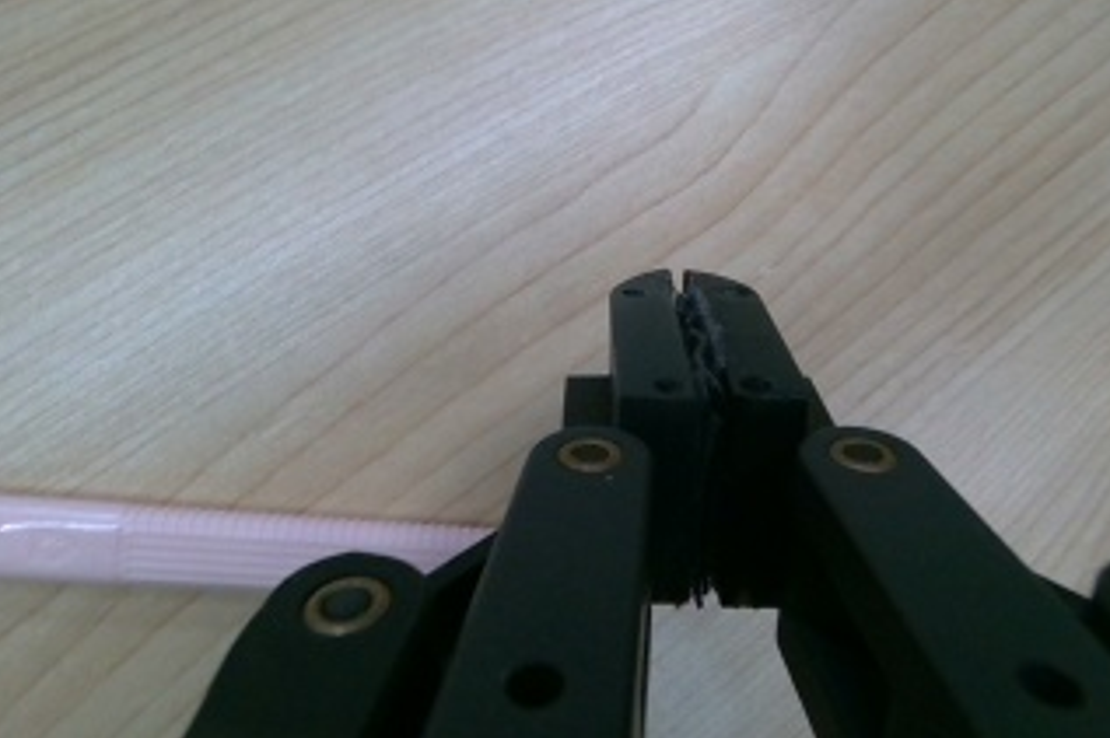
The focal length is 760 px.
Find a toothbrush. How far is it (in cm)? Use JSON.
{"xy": [15, 536], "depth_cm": 11.8}
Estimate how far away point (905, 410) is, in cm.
14.9
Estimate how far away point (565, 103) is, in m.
0.139
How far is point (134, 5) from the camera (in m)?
0.126
